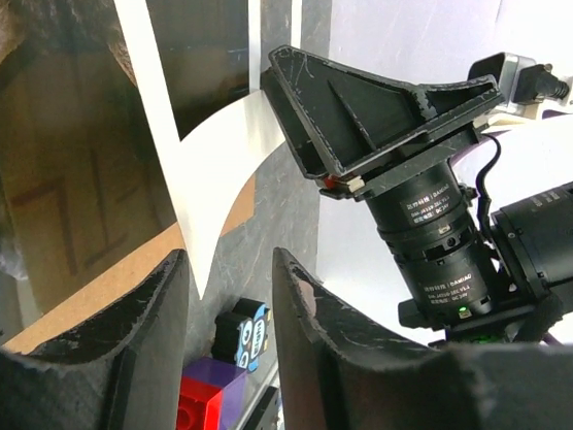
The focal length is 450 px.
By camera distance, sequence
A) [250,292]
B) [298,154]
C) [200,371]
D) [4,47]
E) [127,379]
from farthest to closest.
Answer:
1. [250,292]
2. [298,154]
3. [200,371]
4. [4,47]
5. [127,379]

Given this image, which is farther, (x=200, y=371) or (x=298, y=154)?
(x=298, y=154)

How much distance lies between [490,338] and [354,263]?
319 millimetres

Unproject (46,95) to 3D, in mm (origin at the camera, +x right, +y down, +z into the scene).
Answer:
(-81, -41, 141)

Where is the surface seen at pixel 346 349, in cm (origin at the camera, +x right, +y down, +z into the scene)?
(0.9, 2.1, 7.2)

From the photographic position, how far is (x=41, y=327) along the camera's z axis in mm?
154

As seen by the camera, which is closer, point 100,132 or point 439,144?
point 100,132

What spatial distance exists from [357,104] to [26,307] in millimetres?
189

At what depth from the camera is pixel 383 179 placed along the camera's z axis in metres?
0.253

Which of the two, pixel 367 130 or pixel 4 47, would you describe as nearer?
pixel 4 47

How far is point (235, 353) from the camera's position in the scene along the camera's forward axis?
30.1cm

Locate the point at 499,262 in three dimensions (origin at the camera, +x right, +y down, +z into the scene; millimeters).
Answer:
(131, 29, 294)

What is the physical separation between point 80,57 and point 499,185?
47.9 centimetres

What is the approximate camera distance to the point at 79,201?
0.163 m

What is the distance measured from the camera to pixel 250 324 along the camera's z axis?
1.051ft

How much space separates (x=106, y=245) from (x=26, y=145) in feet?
0.192

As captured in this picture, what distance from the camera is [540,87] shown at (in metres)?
0.280

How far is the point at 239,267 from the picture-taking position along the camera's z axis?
33.2 cm

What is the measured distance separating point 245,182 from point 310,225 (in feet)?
0.697

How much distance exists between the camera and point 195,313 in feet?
0.905

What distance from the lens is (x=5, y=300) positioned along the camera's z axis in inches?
5.42

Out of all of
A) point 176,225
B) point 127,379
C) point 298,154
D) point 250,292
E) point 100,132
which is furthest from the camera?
point 250,292

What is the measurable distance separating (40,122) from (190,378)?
0.174m
